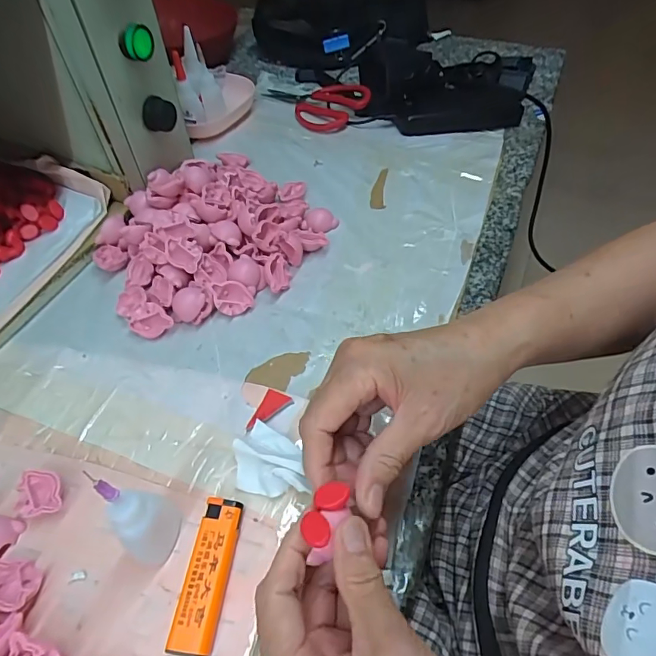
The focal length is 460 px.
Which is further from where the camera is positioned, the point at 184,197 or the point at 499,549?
the point at 184,197

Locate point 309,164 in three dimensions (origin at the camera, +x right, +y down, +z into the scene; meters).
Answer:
(-0.021, -0.191, 0.540)

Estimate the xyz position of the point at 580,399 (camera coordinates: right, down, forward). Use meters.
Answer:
(0.237, 0.067, 0.434)

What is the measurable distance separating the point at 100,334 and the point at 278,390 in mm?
165

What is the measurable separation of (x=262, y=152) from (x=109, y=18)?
0.21 m

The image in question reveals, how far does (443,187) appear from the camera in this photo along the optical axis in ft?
1.64

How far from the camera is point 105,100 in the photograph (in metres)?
0.41

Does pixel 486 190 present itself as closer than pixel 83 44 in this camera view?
No

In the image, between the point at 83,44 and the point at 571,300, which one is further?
the point at 83,44

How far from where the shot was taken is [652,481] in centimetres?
19.3

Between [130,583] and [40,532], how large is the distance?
0.236ft

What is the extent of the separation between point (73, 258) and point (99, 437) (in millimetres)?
187

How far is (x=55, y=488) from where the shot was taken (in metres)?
0.29

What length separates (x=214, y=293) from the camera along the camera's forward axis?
1.275 feet

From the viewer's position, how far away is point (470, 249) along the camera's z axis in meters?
0.44

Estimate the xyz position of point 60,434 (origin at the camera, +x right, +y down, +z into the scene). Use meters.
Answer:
(-0.193, 0.077, 0.333)

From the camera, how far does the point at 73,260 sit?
42.7 cm

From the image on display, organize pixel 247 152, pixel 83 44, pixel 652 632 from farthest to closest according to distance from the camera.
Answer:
pixel 247 152 → pixel 83 44 → pixel 652 632

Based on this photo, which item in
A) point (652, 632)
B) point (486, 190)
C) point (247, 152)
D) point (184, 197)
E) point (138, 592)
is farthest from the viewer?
point (247, 152)

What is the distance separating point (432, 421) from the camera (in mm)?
231

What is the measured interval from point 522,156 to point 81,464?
0.56 m

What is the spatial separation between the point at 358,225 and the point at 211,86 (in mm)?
281

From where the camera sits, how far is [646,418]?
8.11 inches
